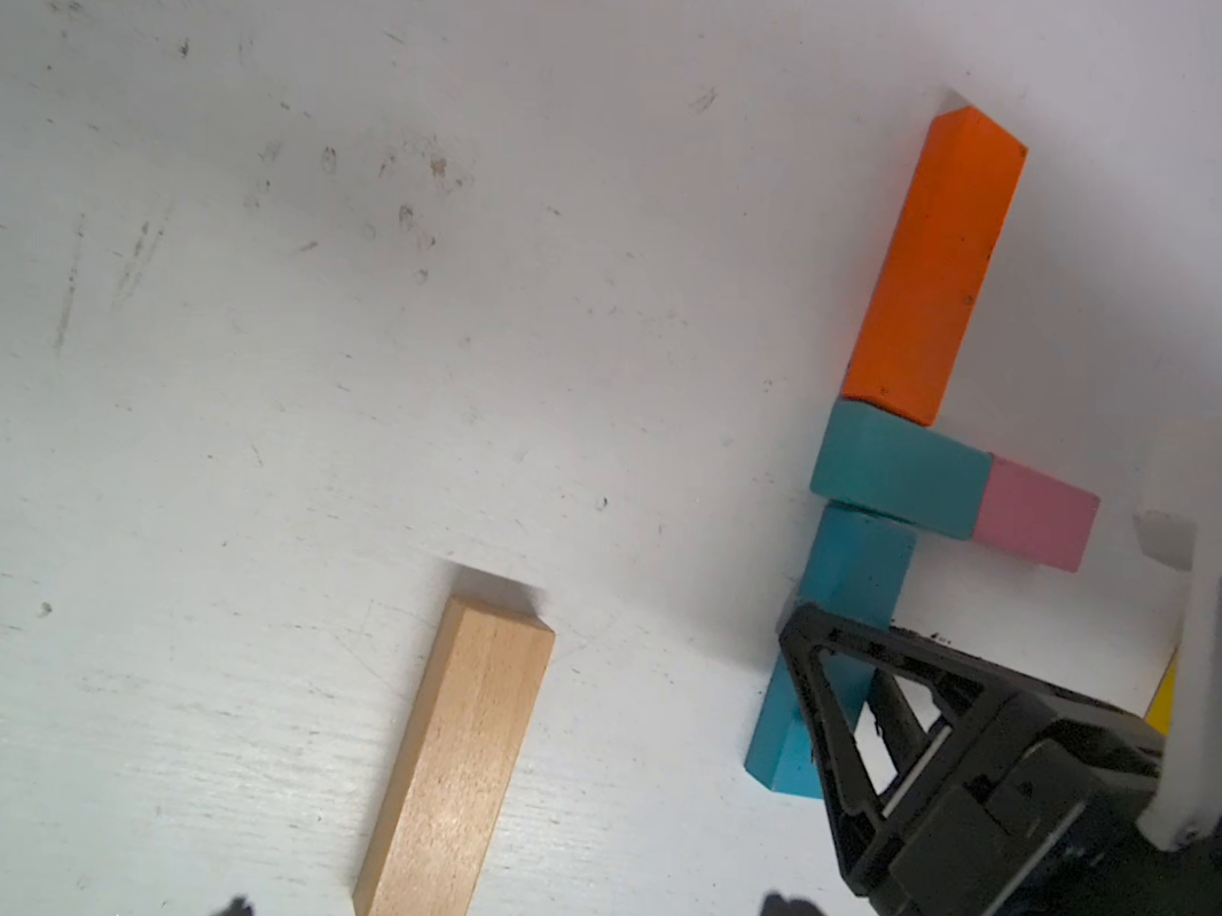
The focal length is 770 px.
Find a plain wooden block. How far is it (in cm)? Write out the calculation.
Pixel: (460, 769)
Edge pixels: (399, 746), (510, 781)
Span in the image = sqrt((510 - 399)^2 + (781 - 746)^2) = 116 px
True span: about 3.2 cm
Depth = focal length * true span / span in the image = 770 * 3.2 / 116 = 21.2 cm
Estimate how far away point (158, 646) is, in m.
0.190
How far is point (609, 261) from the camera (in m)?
0.215
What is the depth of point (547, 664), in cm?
21.3
